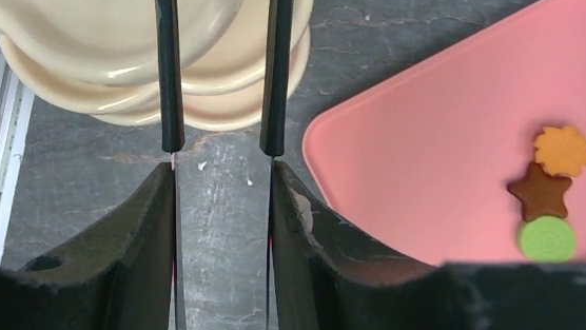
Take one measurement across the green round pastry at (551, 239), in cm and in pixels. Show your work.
Actual span ~ 4.5 cm
Edges: (519, 239), (574, 239)
Apparent span = 574 - 519 = 55 px
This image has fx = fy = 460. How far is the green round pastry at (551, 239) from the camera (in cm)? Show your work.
Depth = focal length * actual span / apparent span = 460 * 4.5 / 55 = 37.6 cm
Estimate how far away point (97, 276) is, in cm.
6.2
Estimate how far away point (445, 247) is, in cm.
40.3
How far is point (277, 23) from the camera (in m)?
0.141
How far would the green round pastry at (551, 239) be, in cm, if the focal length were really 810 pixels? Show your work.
Depth = focal length * actual span / apparent span = 810 * 4.5 / 55 = 66.3 cm
